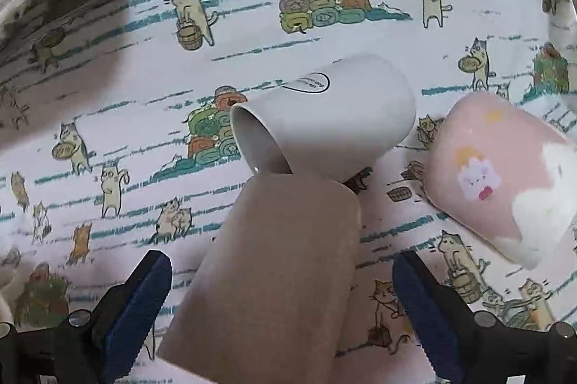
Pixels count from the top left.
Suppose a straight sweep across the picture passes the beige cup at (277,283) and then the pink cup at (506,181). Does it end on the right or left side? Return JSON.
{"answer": "right"}
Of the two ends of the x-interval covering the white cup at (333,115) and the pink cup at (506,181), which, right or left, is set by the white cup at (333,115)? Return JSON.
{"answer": "left"}
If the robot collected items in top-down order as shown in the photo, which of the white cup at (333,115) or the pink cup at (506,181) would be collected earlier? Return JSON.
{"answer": "the white cup"}
